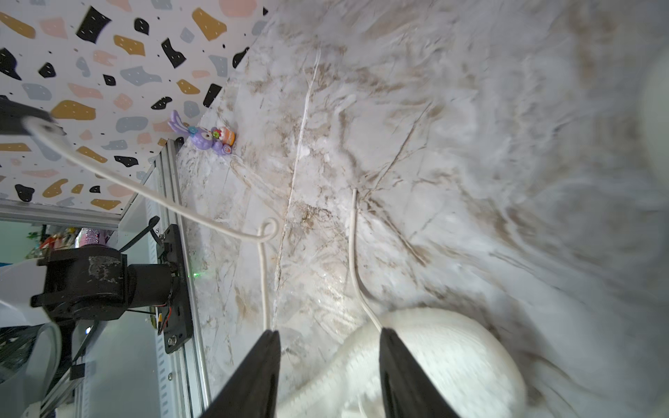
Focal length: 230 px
Point (422, 329) closer than 5 in to the lens?
No
So how far away from us is point (167, 294) in this picture?
Approx. 15.0 in
From where the camera sits, does point (556, 131) lie nearer than point (162, 71)?
Yes
checking depth order, point (346, 147) or point (225, 21) nearer the camera?
Point (346, 147)
Checking: how far is point (200, 86) from my camera right now?
Approx. 19.3 in
If you stretched a string from point (225, 21) straight to point (556, 131), how long would it be?
Approx. 20.2 in
Judging from the image, how far is point (200, 86) from point (167, 294)?
Approx. 15.2 in
